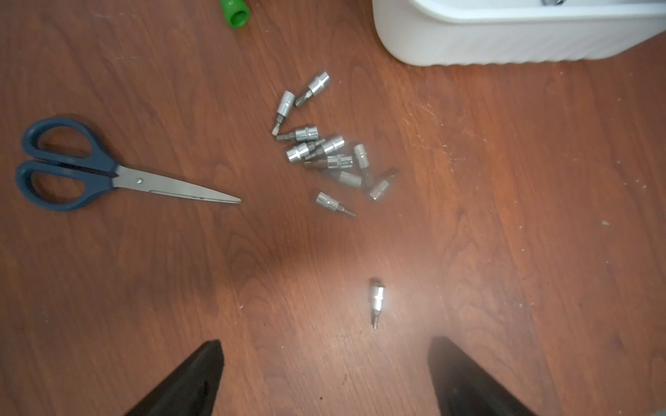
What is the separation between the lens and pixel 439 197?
20.1cm

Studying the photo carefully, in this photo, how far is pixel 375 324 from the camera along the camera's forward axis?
0.633ft

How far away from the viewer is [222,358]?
0.096m

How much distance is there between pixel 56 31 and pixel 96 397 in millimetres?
280

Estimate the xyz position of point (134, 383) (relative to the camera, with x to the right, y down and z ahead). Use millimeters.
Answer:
(-156, 128, 187)

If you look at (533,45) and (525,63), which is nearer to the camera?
(533,45)

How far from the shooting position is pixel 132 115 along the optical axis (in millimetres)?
191

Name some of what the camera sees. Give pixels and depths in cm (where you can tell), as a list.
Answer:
- green fitting [236,10]
- desktop [504,252]: 20.2 cm
- white box [468,39]: 15.6 cm

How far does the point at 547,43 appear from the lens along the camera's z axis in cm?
17.2

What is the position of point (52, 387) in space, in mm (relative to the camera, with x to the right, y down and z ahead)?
(-220, 129, 185)

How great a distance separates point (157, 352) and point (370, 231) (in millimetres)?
196

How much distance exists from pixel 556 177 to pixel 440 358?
8.44 inches

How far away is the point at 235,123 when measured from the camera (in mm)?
194

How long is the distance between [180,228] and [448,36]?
0.236 metres

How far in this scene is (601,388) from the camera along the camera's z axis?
0.660 feet

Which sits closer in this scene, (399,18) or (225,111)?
(399,18)

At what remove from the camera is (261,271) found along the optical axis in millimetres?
193
